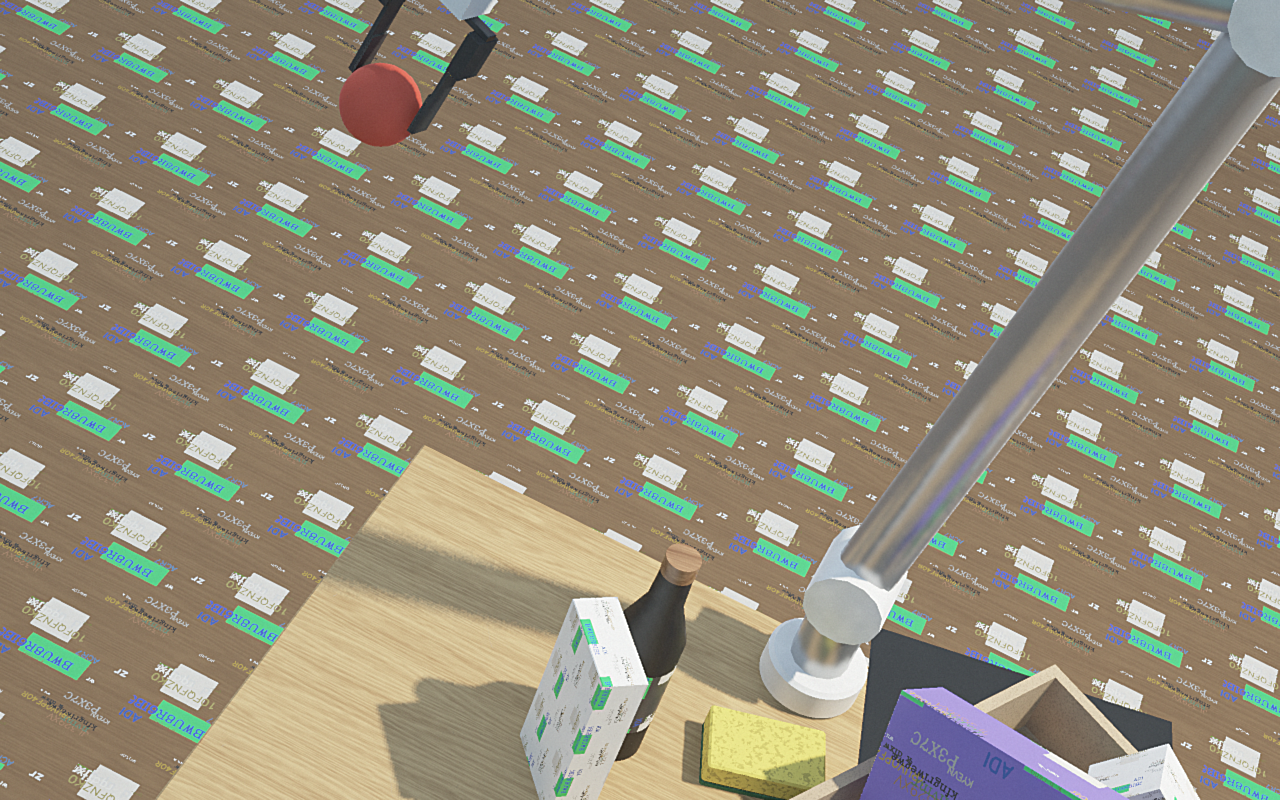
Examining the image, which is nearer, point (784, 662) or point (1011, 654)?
point (784, 662)

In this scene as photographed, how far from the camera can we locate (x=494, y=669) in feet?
6.227

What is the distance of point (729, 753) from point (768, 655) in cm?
12.7

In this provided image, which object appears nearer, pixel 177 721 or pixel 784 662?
pixel 784 662

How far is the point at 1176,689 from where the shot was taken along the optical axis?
344.6 centimetres

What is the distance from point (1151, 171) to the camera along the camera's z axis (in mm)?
1547

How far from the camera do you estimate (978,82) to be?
462.2cm

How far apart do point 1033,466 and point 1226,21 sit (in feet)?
7.645

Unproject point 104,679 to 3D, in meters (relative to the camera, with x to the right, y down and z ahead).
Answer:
(-0.713, 0.372, 2.887)

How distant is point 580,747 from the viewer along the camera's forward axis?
5.677ft

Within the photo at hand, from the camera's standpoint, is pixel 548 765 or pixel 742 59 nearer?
pixel 548 765

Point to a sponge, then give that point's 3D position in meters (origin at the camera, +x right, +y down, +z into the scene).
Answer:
(759,755), at (0.103, 0.307, 1.873)

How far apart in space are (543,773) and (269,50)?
8.111ft

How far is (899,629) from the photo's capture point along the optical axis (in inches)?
132.69

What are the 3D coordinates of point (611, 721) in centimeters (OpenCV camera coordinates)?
(-2.3, 25.4, 171.6)

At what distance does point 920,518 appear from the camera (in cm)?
180.1

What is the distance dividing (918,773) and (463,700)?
0.393 meters

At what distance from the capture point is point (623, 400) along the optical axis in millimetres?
3575
